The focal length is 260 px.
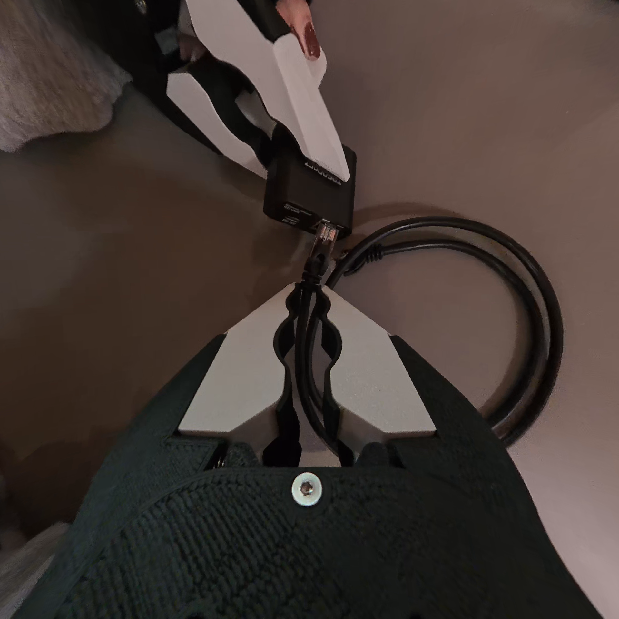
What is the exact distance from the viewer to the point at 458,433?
63mm

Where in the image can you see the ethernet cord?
(556, 335)

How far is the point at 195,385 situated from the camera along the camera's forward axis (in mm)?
77

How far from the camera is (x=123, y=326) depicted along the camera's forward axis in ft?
0.62

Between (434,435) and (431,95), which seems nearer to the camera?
(434,435)

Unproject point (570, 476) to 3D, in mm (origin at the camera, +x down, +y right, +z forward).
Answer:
(103, 160, 160)

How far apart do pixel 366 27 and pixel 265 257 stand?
16.9 centimetres

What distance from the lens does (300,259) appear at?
0.582 ft

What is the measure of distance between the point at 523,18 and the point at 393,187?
133 mm

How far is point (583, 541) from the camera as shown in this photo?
15.8cm

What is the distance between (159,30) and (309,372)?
19.1cm

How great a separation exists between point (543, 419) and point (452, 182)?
161 millimetres

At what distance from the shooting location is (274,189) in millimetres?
134

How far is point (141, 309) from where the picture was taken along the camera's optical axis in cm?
18.7

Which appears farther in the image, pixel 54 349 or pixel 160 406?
pixel 54 349

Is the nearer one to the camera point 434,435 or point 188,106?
point 434,435

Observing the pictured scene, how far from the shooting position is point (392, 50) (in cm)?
17.3

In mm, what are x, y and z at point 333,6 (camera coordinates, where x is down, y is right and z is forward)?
(-206, 16, 177)

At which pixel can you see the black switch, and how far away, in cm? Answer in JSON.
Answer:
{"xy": [309, 197], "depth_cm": 13.6}
